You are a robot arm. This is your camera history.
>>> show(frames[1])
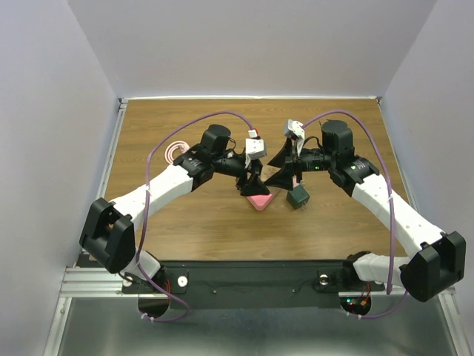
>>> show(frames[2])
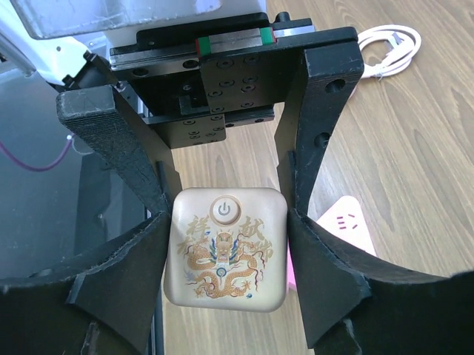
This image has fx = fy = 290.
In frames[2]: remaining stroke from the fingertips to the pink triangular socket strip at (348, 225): 10 cm
